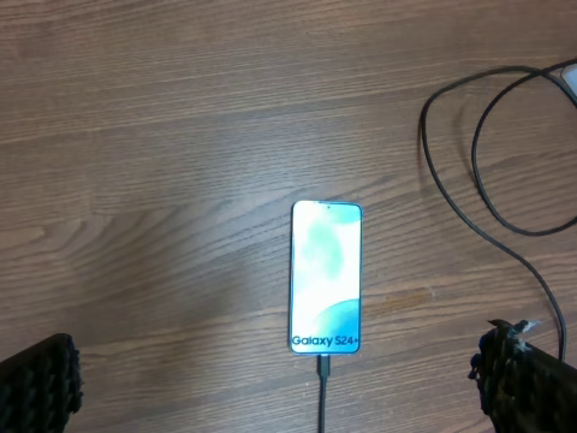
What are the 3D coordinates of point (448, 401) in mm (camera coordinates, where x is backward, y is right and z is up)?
(-438, 177, -204)

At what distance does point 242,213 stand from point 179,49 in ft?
0.618

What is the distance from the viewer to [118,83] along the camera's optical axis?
398 mm

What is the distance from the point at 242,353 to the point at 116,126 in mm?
267

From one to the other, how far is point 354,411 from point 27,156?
1.399 ft

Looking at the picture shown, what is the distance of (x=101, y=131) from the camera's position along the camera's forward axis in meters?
0.390

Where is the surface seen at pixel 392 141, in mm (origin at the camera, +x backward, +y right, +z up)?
(-451, 117, 85)

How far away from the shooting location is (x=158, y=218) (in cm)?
39.4

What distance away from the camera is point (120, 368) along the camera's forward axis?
374 mm

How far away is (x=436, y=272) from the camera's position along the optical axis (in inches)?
17.61

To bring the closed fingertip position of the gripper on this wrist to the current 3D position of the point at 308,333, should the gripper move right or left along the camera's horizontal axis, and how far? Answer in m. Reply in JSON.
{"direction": "right", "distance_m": 0.026}

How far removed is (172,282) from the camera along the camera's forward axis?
1.283 feet

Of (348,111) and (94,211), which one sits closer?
(94,211)

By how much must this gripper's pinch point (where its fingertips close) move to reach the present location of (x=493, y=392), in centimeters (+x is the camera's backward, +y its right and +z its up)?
(0.3, 5.4, -0.7)

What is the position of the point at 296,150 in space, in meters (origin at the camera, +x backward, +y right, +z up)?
(-0.428, 0.008, 0.071)

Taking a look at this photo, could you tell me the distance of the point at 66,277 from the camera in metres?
0.371

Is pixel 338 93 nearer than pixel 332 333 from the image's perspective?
No

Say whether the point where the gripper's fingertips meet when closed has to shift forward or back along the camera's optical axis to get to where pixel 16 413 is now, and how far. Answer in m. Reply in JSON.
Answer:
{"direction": "back", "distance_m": 0.028}

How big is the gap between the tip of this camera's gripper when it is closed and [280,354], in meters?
0.330

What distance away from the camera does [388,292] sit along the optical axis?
434 mm

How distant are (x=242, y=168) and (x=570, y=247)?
0.403 m

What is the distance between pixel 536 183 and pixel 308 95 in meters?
0.295

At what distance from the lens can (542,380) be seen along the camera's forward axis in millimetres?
78
